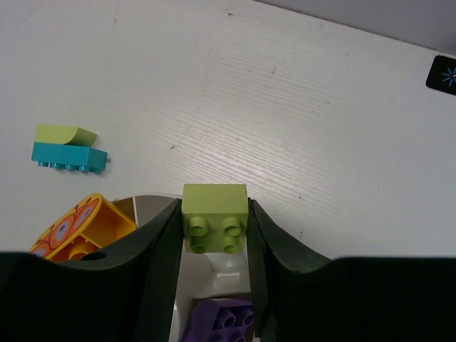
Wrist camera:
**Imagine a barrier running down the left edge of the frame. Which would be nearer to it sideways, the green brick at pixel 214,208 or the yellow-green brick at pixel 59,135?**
the yellow-green brick

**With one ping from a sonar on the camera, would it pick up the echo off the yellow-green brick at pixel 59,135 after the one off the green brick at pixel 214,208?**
yes

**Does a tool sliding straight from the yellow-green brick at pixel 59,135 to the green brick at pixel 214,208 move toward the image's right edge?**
yes

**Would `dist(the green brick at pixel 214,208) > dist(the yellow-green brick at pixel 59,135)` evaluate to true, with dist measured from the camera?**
no

